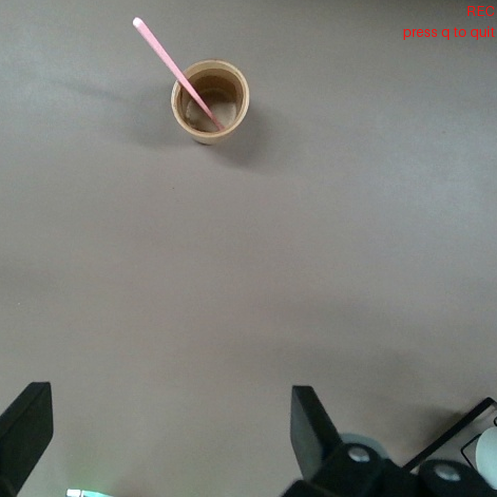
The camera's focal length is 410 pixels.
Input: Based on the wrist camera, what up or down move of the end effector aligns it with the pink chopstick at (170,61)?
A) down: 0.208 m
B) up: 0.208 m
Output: B) up: 0.208 m
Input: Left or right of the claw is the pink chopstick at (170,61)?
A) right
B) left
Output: B) left
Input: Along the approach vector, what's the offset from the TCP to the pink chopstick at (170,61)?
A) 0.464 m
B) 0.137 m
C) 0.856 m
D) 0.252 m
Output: D) 0.252 m
